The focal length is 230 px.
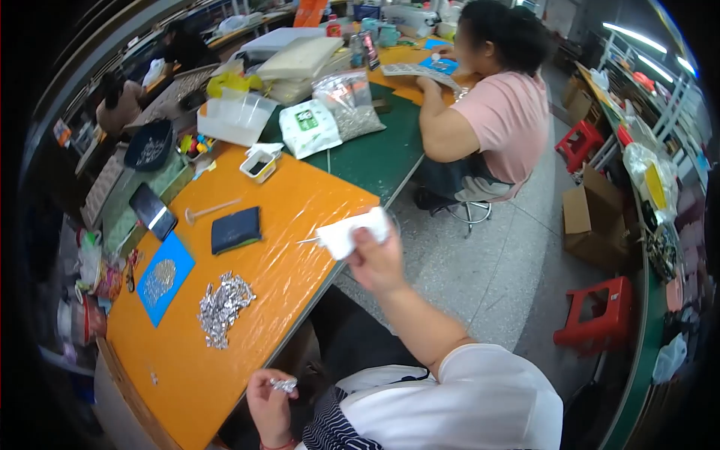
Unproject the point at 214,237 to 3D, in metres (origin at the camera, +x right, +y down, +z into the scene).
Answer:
(-0.308, 0.031, 0.380)

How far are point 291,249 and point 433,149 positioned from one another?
0.373 meters

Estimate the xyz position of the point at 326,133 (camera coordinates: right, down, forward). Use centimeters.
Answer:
(-9.9, -19.7, 48.8)

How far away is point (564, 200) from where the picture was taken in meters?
1.224

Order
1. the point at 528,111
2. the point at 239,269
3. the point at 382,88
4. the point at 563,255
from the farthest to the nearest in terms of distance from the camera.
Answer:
1. the point at 563,255
2. the point at 382,88
3. the point at 528,111
4. the point at 239,269

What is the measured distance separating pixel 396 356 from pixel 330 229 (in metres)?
0.336

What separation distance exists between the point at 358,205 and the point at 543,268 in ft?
4.426

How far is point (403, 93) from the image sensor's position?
651 mm

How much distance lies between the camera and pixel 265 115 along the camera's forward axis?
1.683 ft

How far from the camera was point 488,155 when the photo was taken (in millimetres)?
655

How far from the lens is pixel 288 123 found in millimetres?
512

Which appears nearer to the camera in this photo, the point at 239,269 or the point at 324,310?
the point at 239,269

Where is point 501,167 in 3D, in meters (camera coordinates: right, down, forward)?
(0.425, -0.176, 0.653)

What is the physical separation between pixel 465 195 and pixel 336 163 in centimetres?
57.0

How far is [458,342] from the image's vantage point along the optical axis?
31.2 centimetres

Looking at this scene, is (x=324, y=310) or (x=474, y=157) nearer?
(x=324, y=310)

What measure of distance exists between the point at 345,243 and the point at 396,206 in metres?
1.103

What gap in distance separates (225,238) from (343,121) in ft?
1.195

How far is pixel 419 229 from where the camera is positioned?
126.9cm

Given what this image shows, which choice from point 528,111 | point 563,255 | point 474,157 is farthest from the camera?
point 563,255

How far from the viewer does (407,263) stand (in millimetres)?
1172

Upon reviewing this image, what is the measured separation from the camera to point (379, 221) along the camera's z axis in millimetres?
229
